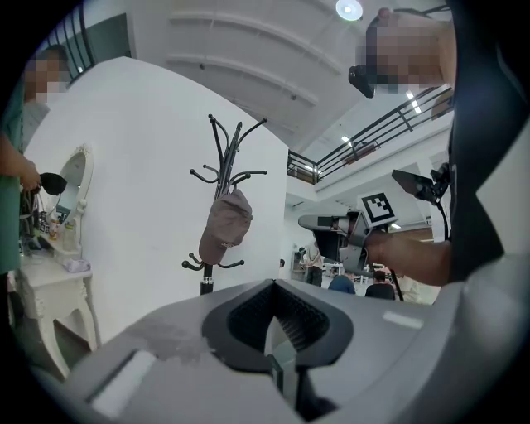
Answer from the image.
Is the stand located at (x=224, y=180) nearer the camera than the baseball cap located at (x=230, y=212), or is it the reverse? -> baseball cap
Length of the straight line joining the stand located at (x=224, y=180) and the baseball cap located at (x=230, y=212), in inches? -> 7.0
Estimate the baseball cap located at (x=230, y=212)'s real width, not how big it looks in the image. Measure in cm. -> 13.2
